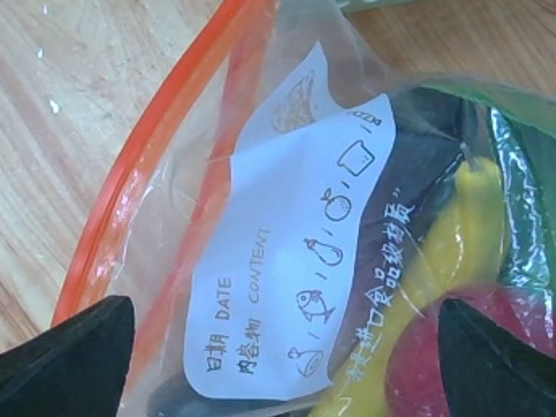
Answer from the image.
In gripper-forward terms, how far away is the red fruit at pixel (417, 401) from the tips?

1.3 centimetres

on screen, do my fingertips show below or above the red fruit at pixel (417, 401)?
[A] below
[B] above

B

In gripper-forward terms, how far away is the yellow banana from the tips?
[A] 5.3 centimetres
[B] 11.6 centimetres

A

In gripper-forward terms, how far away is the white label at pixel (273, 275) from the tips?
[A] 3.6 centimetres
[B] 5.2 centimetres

A

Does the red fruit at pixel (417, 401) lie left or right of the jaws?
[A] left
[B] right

B

